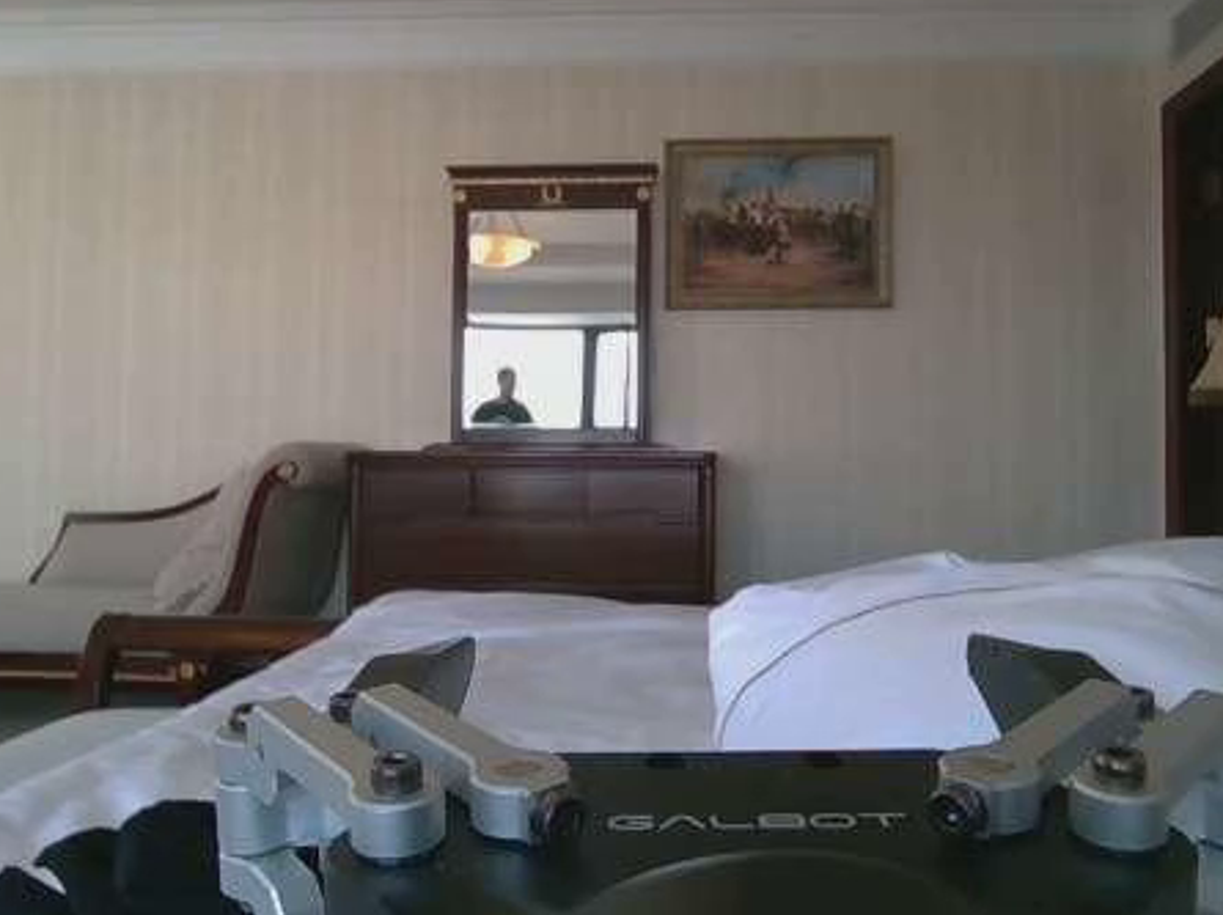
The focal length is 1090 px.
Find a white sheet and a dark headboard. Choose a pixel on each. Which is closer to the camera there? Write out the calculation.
White sheet: at (578, 671), depth ~ 124.8 cm
Dark headboard: at (595, 520), depth ~ 332.7 cm
Comparison: 124.8 < 332.7
Closer to the camera: white sheet
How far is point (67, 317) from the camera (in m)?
3.926
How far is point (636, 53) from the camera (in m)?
3.869
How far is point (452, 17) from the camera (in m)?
3.902
